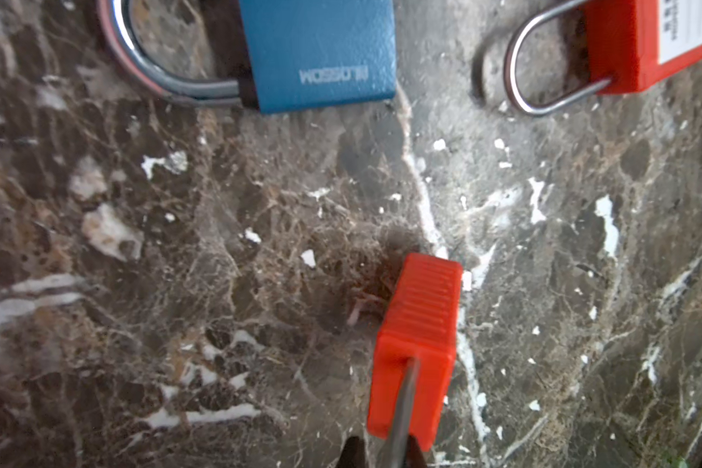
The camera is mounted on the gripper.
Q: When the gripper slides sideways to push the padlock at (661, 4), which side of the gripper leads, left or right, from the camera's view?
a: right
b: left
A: a
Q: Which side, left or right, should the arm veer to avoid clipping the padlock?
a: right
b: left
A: b
